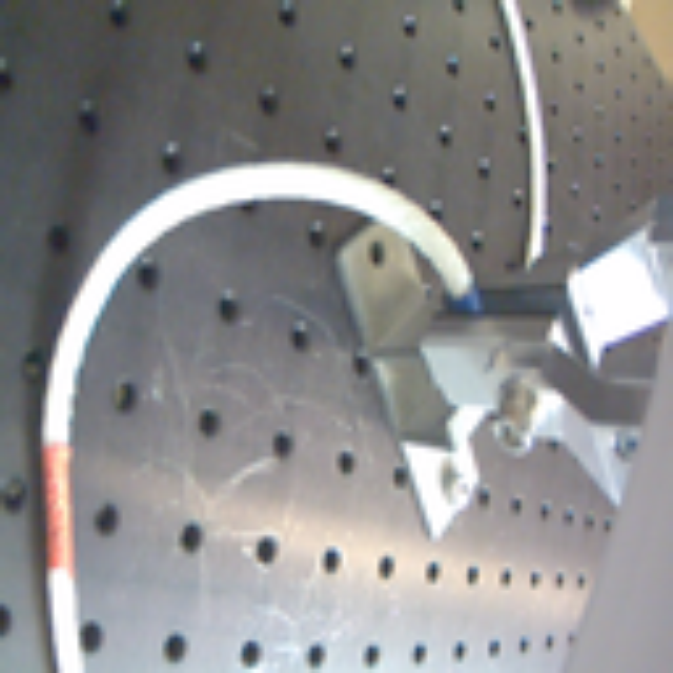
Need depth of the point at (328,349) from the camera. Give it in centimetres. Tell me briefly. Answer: The point at (328,349) has a depth from the camera of 17.6 centimetres.
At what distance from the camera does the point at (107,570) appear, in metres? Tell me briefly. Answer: The depth of the point at (107,570) is 0.133 metres.
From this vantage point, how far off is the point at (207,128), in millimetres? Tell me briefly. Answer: From the lens, the point at (207,128) is about 152 millimetres away.
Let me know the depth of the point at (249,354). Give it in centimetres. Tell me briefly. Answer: The point at (249,354) has a depth from the camera of 15.9 centimetres.
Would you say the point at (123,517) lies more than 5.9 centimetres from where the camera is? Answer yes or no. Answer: Yes.
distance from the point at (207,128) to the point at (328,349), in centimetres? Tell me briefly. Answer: Measured point to point, the point at (207,128) and the point at (328,349) are 6.4 centimetres apart.
